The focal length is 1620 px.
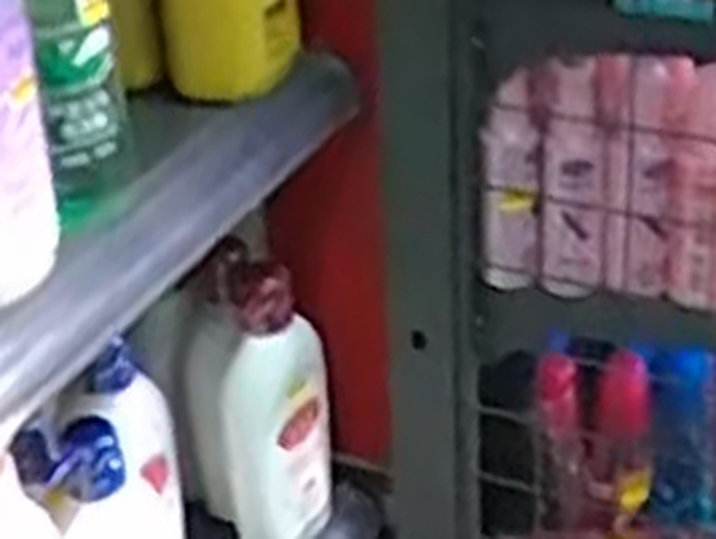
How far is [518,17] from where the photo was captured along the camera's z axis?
919 mm

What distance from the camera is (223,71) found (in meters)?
0.909

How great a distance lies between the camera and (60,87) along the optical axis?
762 millimetres

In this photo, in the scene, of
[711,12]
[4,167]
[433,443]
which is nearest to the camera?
[4,167]

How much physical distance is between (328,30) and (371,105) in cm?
5.4

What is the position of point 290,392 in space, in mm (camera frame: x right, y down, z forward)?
(-43, 79, 1039)

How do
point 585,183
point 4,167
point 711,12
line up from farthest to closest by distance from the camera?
point 585,183, point 711,12, point 4,167

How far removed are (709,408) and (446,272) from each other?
18.4cm

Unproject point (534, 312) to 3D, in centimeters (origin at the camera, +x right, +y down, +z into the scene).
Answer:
(11.2, 2.7, 102.6)

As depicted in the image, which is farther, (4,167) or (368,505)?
(368,505)

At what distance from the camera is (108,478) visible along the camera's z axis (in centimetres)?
88.0

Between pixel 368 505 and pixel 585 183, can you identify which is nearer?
pixel 585 183

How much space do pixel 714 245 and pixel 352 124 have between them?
8.85 inches

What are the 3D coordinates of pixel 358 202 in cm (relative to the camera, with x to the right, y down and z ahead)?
(0.0, -4.2, 100.3)

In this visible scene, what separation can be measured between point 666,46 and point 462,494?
36.1 cm

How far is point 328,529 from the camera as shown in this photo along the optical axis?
1123 millimetres

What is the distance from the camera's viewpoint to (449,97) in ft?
3.145

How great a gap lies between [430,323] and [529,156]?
0.440 feet

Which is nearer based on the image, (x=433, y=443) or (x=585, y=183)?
(x=585, y=183)

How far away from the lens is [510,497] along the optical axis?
1124 mm

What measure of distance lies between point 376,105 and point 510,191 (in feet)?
0.322

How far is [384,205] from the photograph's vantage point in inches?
39.49

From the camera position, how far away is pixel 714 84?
0.935 m
